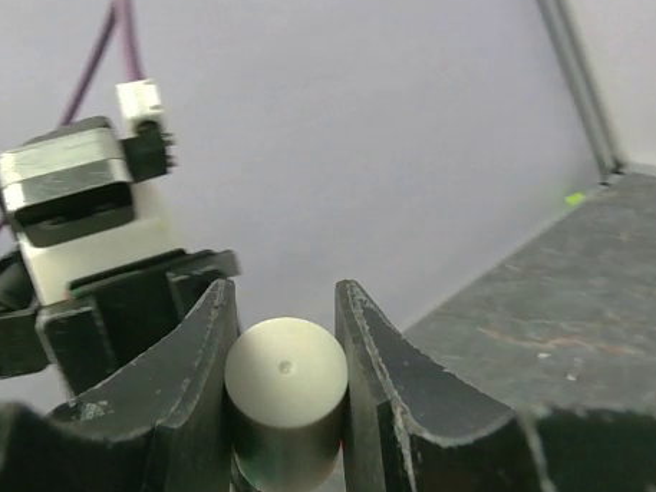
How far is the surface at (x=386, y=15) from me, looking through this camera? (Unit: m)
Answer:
Approx. 0.788 m
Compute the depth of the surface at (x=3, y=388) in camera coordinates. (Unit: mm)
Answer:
Approx. 748 mm
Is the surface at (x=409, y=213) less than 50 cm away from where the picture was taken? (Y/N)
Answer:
N
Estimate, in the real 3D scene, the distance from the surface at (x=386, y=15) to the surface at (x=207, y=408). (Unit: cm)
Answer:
Approx. 77.7 cm
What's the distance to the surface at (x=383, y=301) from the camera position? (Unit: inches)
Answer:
Approx. 35.7 in
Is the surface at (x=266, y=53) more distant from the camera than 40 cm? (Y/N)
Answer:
Y
